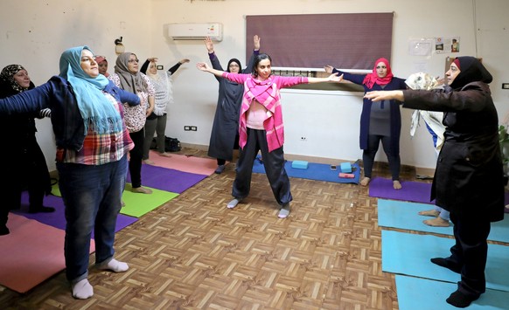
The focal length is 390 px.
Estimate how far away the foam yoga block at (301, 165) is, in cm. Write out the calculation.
Edges: (291, 164), (308, 165)
Real span ≈ 21.3 cm
Span in pixels = √((308 − 291)² + (165 − 164)²) = 17 px
Distance = focal length × real span / span in pixels = 390 × 21.3 / 17 = 488.6 cm
